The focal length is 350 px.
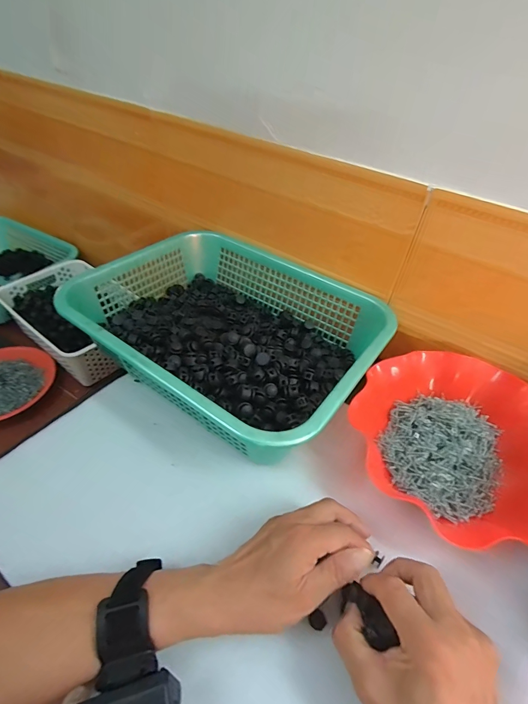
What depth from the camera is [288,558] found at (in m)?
0.279

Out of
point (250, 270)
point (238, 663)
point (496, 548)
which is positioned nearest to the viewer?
point (238, 663)

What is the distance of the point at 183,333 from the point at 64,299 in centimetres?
16.5

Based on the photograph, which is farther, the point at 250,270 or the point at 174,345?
the point at 250,270

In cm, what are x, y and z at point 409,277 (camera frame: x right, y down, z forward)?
(19.5, -9.9, 47.4)

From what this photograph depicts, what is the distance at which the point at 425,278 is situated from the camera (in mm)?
467

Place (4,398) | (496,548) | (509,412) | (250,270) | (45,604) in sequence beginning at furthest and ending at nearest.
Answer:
(4,398)
(250,270)
(509,412)
(496,548)
(45,604)

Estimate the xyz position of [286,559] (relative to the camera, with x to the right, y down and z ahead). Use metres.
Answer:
(0.017, 0.163, 0.279)

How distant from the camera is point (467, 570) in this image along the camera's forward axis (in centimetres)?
34.7

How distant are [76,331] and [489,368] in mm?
755

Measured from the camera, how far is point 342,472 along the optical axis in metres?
0.390

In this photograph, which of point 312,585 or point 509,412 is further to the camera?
point 509,412

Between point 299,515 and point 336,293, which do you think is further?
point 336,293

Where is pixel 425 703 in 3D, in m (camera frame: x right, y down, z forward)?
(0.099, 0.217, 0.219)

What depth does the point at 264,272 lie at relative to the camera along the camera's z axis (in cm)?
59.3

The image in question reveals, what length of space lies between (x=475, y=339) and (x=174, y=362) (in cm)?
39.2

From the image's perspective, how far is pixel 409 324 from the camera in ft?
1.682

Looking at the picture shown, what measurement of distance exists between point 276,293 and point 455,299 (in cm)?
26.7

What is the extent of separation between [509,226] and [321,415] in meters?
0.289

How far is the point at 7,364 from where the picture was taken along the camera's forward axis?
2.570 feet

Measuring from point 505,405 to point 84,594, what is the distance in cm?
47.5

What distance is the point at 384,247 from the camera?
466 millimetres

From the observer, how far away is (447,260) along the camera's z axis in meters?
0.440
